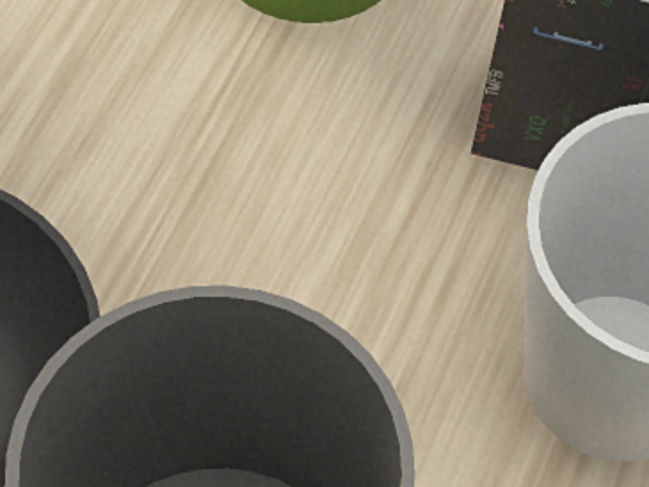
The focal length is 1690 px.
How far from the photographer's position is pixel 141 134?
0.55 meters

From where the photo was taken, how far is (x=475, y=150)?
54.7 centimetres

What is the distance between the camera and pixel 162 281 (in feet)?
1.71

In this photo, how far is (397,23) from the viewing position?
575 millimetres

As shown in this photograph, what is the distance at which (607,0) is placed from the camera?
46.8 cm

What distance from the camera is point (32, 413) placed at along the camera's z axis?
0.38 m

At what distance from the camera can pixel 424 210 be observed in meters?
0.54

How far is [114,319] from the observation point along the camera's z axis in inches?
15.42

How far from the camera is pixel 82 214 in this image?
0.53 m
